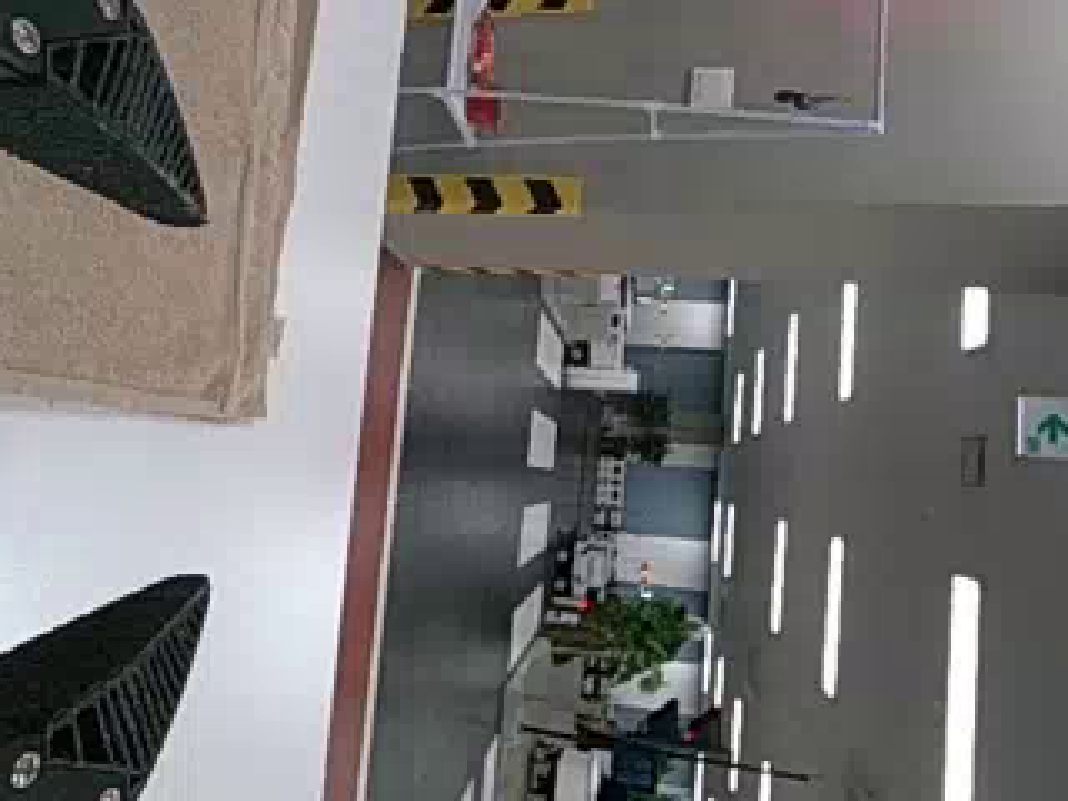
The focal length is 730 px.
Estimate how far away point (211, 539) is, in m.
0.411
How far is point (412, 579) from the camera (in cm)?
355.3
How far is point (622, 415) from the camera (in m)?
14.379
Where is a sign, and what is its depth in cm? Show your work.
Pixel: (1052, 418)
Opposite edges: (1052, 398), (1052, 458)
Span in the image = 458 - 398 = 60 px
True span ≈ 22.5 cm
Distance from the camera = focal length × true span / span in the image = 730 × 22.5 / 60 = 273.8 cm
